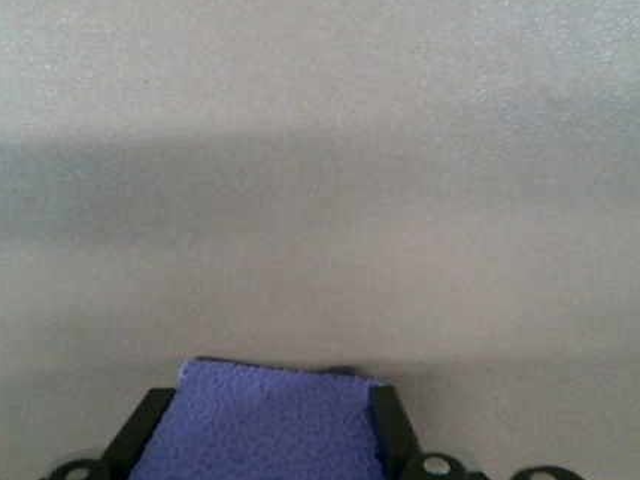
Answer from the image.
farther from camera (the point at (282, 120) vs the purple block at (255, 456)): The point at (282, 120)
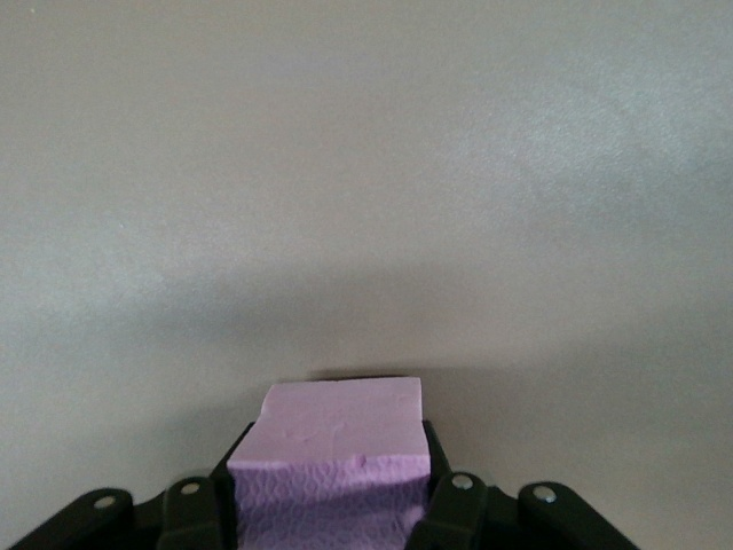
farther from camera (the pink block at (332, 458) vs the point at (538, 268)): The point at (538, 268)
